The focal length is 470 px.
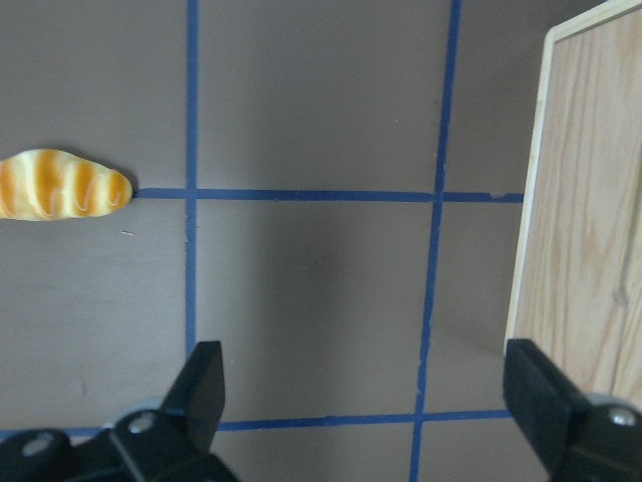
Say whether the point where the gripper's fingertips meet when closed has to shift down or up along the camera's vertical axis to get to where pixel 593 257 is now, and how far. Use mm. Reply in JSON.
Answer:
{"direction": "up", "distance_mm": 24}

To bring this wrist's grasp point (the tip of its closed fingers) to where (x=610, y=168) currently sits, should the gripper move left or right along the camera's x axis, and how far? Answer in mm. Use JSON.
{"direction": "right", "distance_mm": 209}

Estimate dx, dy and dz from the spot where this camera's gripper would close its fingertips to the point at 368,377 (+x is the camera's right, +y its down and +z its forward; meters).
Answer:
(0.030, 0.107, 0.338)

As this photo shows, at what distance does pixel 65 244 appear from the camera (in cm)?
43.6

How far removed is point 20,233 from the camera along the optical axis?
0.430 metres

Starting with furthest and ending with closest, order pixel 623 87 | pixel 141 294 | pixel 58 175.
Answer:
pixel 141 294
pixel 58 175
pixel 623 87

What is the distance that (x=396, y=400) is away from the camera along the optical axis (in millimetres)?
506

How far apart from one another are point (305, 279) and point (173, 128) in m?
0.190

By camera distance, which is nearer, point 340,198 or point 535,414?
point 535,414

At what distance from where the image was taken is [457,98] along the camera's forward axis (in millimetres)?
456

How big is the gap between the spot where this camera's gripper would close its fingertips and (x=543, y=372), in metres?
0.058

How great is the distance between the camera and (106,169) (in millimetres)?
414

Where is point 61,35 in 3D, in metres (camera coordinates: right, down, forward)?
(-0.232, -0.177, 0.405)

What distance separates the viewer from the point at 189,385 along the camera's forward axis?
11.7 cm

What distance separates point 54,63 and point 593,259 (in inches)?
19.14

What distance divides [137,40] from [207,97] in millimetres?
75

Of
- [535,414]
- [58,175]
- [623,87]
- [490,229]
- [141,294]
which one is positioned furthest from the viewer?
[490,229]

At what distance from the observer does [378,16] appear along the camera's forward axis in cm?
43.3

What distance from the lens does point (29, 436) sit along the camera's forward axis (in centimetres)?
9.4

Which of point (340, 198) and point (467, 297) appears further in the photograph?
point (467, 297)

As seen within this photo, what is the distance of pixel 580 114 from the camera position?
405 millimetres

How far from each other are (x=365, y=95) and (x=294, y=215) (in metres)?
0.132

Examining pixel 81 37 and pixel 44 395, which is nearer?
pixel 81 37

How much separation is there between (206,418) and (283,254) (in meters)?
0.339

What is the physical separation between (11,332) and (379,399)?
1.215 ft

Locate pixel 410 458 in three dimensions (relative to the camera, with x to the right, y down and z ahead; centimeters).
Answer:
(9.0, 24.3, 52.0)

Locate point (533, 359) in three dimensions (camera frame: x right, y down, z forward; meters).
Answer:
(0.056, 0.033, 0.129)
